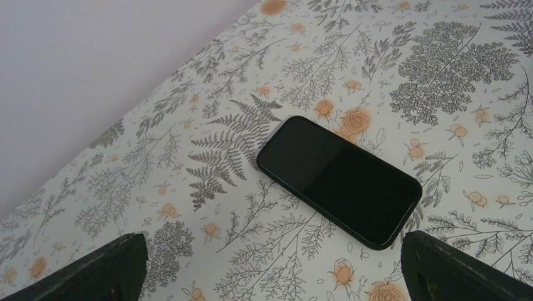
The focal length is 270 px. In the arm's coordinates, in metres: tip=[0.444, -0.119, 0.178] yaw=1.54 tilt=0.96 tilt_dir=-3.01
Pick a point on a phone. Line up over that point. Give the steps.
Phone: pixel (361, 192)
Spot straight below the gripper: (316, 278)
Error right in the picture ≈ 0.049 m
Error up in the picture ≈ 0.071 m
Picture right, in the arm's axes = (cos(yaw), sin(yaw)) = (cos(1.54), sin(1.54)) = (0.031, 1.000)
Picture up, in the arm's axes = (-sin(yaw), cos(yaw)) = (-1.000, 0.031)
Move = error right × picture right + error up × picture up = 0.049 × (0.031, 1.000) + 0.071 × (-1.000, 0.031) = (-0.069, 0.051) m
New position = tip + move = (0.444, -0.119) + (-0.069, 0.051) = (0.375, -0.068) m
Distance to move = √((-0.069)² + 0.051²) = 0.086 m
Lined up to begin with (within 0.02 m)? 0.086 ≥ 0.02, so no
